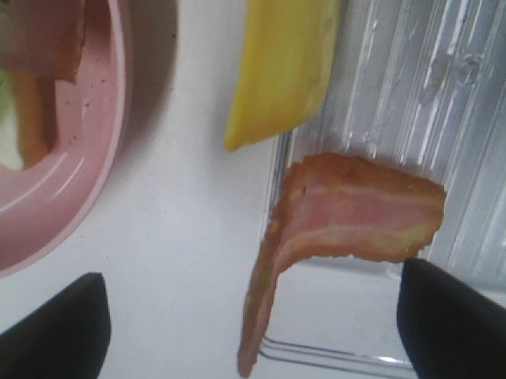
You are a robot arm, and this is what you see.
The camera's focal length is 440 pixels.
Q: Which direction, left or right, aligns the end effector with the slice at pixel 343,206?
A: To center on the slice at pixel 343,206, the arm must translate right.
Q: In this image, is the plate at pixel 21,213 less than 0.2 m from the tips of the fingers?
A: yes
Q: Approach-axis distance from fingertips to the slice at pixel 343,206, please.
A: Projected onto the approach axis, the distance from the fingertips to the slice at pixel 343,206 comes to 6 cm.
